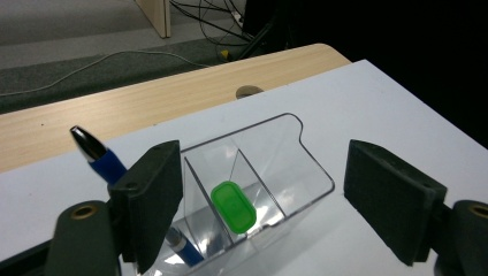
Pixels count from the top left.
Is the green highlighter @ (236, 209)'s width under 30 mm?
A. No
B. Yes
B.
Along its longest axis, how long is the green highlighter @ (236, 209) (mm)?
25 mm.
